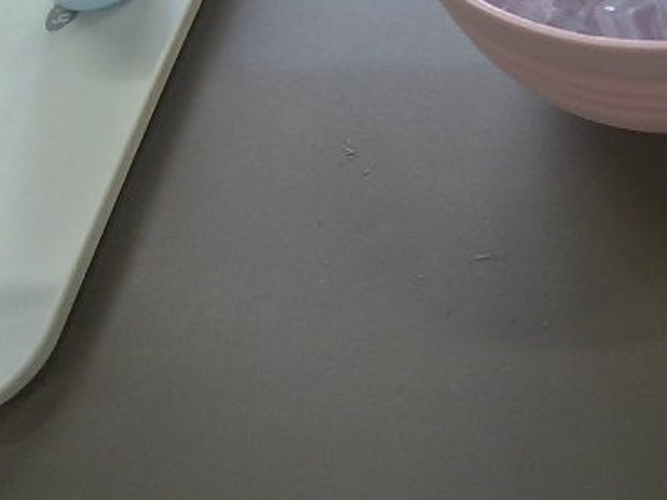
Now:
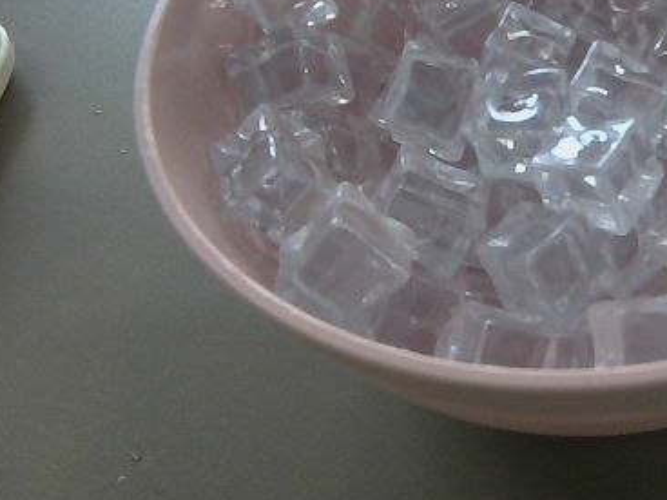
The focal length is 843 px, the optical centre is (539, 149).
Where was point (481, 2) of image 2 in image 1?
out of view
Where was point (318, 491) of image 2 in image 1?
[471, 180]
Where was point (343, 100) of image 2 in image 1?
out of view
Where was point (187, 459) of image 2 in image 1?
[383, 155]
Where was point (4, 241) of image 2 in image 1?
[250, 14]
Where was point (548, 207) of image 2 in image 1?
out of view
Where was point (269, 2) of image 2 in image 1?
out of view
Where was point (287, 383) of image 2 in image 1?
[451, 115]
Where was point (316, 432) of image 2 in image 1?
[470, 145]
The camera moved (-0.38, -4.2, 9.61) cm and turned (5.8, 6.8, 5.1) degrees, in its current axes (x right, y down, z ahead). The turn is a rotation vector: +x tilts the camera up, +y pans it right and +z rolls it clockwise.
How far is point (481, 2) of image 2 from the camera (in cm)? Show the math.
In image 1: out of view, so can't triangulate
Depth by eye ≈ 24.5 cm
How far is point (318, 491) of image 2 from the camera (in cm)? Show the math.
In image 1: (471, 180)
Lens distortion: small
With the camera's turn undone = (471, 180) rotated by (-5.8, -6.8, -5.1) degrees = (375, 278)
Disparity in y = 278 - 491 = -213 px
Pixels from centre = 278 - 149 = 129 px
Depth = (focal length × move down - pixels from centre × move ahead) / disparity = (843 × (-4.2) - 129 × 9.61) / (-213) = (-3540.6 - 1239.69) / (-213) = -4780.29 / (-213) = 22.4 cm
